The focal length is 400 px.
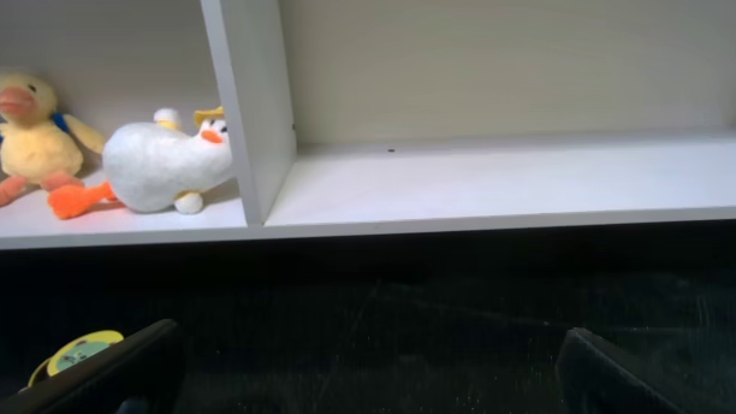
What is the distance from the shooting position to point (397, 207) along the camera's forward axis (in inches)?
12.88

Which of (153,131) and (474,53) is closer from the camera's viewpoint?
(153,131)

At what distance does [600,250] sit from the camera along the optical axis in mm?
402

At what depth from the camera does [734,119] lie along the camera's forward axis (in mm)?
451

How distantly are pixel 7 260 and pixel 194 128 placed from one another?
278 millimetres

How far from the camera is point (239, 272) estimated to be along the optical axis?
411 millimetres

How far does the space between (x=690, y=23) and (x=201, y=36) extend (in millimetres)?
505

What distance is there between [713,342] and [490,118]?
0.940 feet

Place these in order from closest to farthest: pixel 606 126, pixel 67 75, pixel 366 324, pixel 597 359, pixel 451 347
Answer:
pixel 597 359
pixel 451 347
pixel 366 324
pixel 67 75
pixel 606 126

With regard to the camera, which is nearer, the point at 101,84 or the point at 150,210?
the point at 150,210

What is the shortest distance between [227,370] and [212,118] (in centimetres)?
20.3

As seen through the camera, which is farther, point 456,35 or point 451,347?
point 456,35

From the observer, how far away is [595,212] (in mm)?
304

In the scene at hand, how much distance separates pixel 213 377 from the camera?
29.7 centimetres

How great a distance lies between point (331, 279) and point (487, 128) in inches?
9.84

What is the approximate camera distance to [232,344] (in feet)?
1.067

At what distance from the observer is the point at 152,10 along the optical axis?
0.387 meters

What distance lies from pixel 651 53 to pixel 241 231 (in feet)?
1.504

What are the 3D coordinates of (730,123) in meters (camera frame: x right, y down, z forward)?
(0.423, -0.098, 0.453)

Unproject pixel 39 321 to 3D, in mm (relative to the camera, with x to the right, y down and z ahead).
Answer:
(-305, 106, 364)

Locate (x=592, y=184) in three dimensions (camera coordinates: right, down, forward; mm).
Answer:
(199, -20, 346)

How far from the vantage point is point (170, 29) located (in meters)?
0.394

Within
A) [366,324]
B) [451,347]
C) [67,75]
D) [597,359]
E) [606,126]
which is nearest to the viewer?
[597,359]
